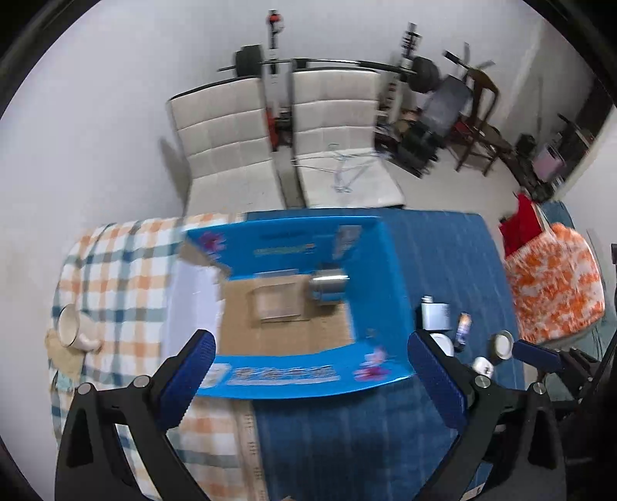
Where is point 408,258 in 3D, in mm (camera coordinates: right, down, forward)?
(201, -6, 455)

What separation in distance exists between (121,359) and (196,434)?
8.60 inches

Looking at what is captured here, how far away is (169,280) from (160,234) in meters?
0.127

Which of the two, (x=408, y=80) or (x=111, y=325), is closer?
(x=111, y=325)

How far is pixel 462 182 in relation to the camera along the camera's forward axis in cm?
157.3

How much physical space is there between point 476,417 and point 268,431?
371 mm

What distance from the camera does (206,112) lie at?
2.445ft

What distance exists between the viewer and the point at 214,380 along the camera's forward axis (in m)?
0.281

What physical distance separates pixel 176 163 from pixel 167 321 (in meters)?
1.093

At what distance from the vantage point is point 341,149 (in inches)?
40.63

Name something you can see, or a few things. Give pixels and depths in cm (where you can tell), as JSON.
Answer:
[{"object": "white mug", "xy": [71, 328]}, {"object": "orange patterned cloth", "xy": [555, 285]}, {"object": "metal cylinder", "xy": [328, 289], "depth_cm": 35.5}, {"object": "open blue cardboard box", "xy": [385, 278], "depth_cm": 33.7}, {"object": "clear plastic box", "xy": [276, 304]}]

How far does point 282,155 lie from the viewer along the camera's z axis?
159.2 cm

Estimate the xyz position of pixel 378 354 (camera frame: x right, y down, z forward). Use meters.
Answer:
(0.101, 0.137, 0.322)

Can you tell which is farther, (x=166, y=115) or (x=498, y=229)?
(x=498, y=229)

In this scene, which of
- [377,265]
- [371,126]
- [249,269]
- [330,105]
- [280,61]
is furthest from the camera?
[280,61]

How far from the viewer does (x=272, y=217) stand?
492 mm

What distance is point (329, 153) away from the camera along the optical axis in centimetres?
102.7

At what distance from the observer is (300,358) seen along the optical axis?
1.164 ft
